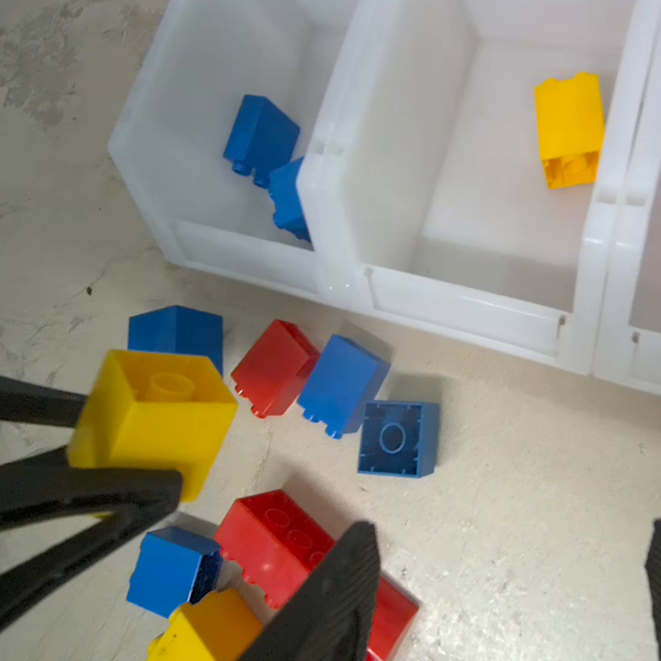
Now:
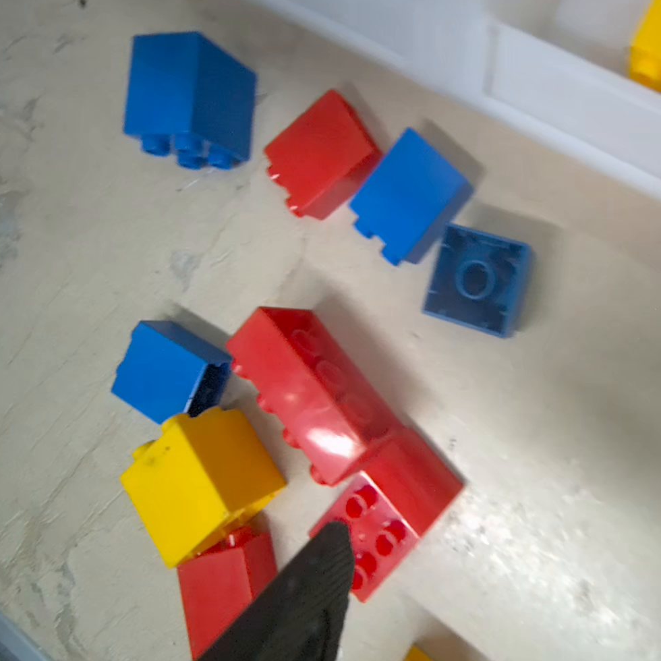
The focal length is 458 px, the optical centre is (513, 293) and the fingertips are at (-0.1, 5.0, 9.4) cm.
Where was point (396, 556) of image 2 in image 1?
out of view
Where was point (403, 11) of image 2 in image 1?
[310, 269]
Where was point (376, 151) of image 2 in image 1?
[313, 355]
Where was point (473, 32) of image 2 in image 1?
[355, 275]
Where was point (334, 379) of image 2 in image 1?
[302, 542]
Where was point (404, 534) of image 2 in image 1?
out of view
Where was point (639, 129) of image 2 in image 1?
[472, 313]
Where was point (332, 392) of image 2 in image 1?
[299, 554]
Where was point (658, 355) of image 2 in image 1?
[542, 459]
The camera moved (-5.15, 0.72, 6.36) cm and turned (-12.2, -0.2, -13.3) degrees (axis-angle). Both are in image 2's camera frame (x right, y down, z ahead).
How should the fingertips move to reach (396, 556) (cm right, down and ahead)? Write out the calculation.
In image 1: out of view, so can't triangulate
Estimated depth ≈ 16.4 cm
Right of the camera ≈ -4.2 cm
Down from the camera ≈ 8.9 cm
From the fingertips = (right, down, depth) - fingertips = (-4.2, 8.9, 16.4) - (-0.1, 5.0, 9.4) = (-4.1, 3.9, 7.0) cm
Between the fingers? no
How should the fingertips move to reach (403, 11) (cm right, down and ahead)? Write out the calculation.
In image 1: (310, 269)
Lens distortion: small, but non-square pixels can throw off triangulation
Estimated depth ≈ 15.0 cm
Right of the camera ≈ -3.6 cm
Down from the camera ≈ -8.7 cm
From the fingertips = (right, down, depth) - fingertips = (-3.6, -8.7, 15.0) - (-0.1, 5.0, 9.4) = (-3.5, -13.7, 5.6) cm
Between the fingers? no
